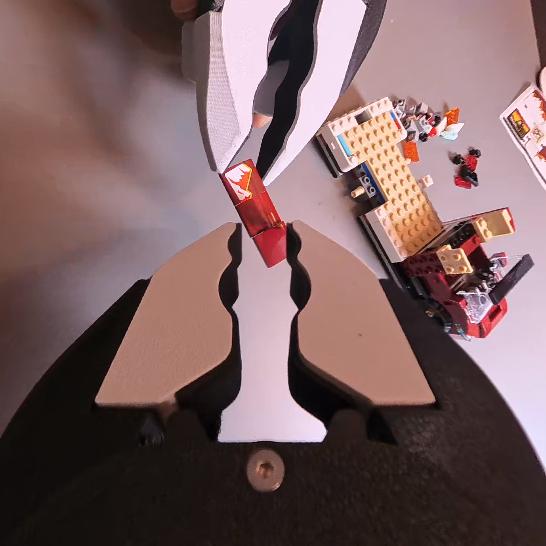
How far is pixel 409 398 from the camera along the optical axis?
2.63 inches

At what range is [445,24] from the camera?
0.294 metres

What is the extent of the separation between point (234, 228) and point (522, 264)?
0.193 m

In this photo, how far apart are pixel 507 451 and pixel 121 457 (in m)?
0.065

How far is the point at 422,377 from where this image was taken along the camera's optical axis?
2.79 inches

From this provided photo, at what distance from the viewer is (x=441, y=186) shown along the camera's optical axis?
27.2 centimetres

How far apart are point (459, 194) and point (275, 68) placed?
0.205 meters

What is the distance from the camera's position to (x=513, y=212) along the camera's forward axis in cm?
30.8

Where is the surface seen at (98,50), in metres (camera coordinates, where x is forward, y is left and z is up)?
(0.171, 0.101, 0.130)

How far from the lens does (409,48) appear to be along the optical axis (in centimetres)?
27.1

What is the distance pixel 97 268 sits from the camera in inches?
6.49

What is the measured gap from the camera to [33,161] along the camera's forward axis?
0.156 meters

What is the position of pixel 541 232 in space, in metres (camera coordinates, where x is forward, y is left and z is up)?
(0.322, -0.265, 0.044)

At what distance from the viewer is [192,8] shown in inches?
4.39

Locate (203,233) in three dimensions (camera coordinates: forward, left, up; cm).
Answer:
(18.8, 4.3, 2.6)
